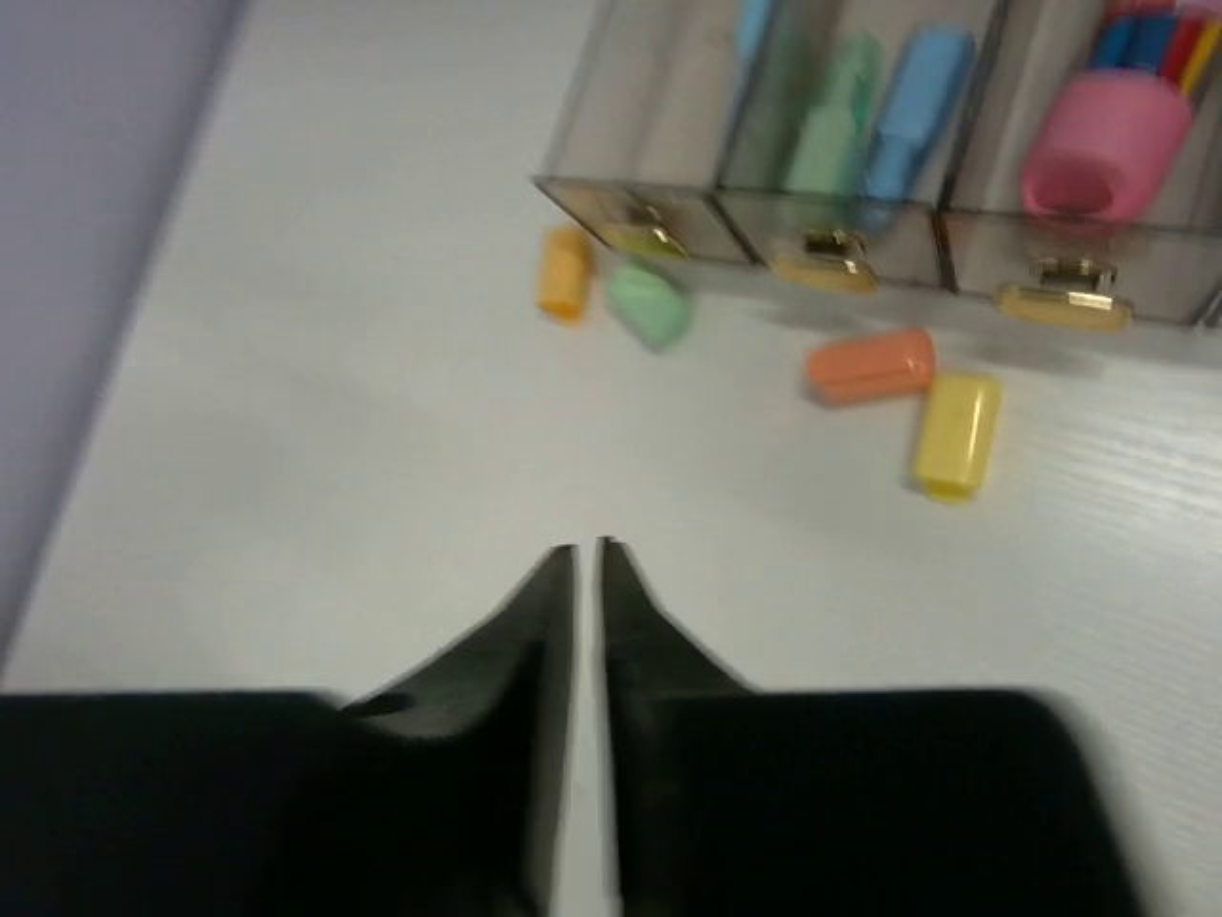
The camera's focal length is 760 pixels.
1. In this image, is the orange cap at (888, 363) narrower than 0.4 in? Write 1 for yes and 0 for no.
0
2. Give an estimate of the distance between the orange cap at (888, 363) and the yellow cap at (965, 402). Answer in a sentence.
The vector from the orange cap at (888, 363) to the yellow cap at (965, 402) has a length of 1.2 in.
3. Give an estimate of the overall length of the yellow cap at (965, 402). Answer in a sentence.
Physically, the yellow cap at (965, 402) is about 1.8 in in length.
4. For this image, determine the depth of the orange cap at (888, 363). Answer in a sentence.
Measured from the camera, the orange cap at (888, 363) is 11.1 in away.
